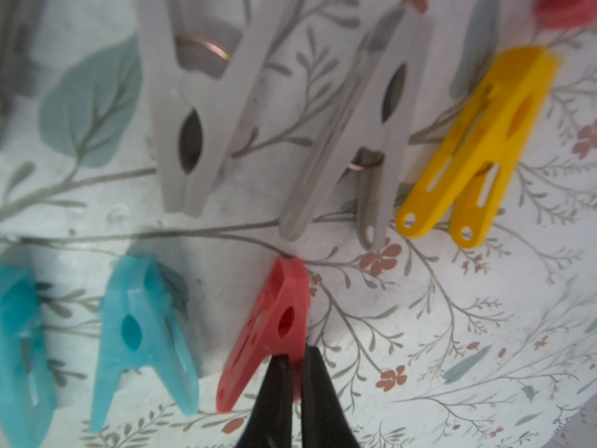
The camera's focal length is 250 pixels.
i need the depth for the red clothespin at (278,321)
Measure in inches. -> 3.0 inches
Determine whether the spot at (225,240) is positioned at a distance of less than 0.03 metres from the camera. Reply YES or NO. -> NO
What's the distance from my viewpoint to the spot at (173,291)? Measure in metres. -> 0.076 metres
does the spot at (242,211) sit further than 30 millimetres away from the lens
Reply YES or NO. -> YES
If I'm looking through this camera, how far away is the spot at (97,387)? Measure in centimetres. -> 6.9 centimetres
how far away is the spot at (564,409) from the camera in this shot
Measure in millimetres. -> 235 millimetres
